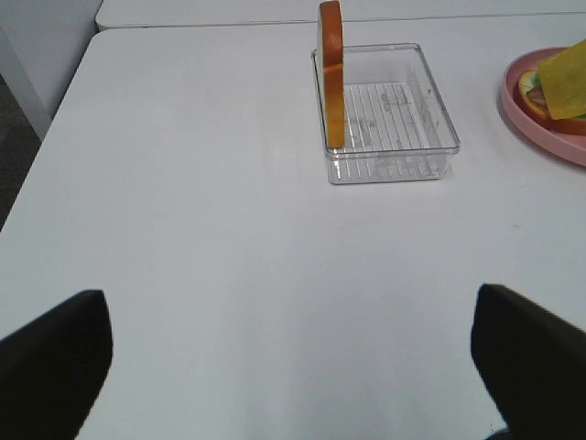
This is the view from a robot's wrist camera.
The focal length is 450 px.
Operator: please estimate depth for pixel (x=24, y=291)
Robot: 0.404 meters
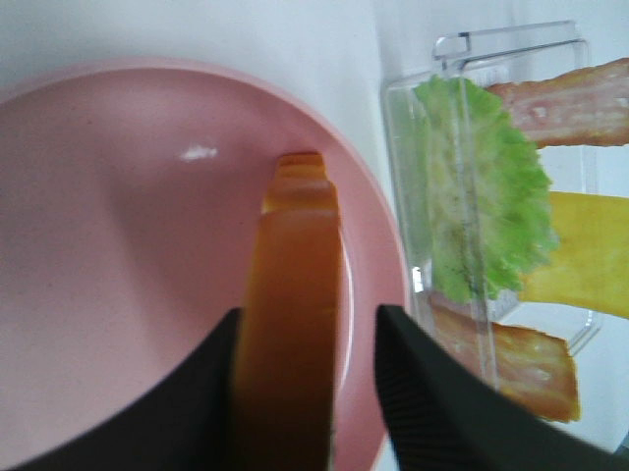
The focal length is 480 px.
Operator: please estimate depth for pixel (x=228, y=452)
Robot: 0.083 meters
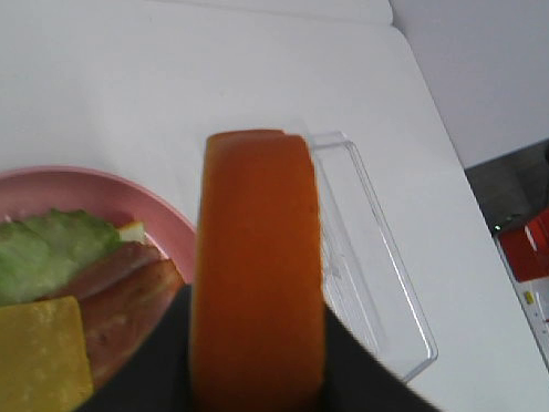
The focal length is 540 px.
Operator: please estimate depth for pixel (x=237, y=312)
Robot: 0.080 meters
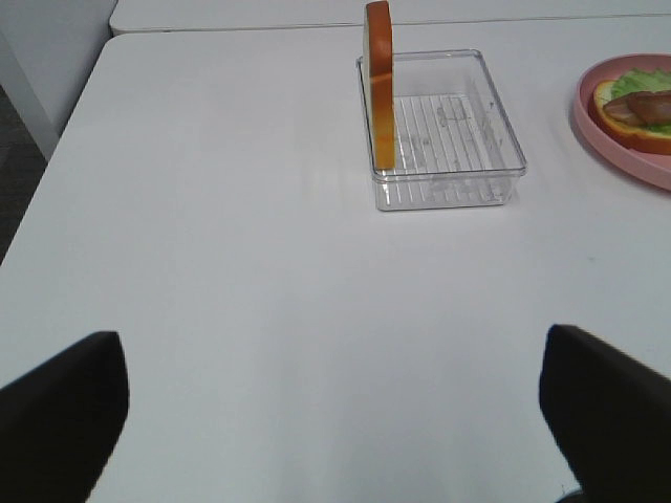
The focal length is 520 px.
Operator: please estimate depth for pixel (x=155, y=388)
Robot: 0.372 meters
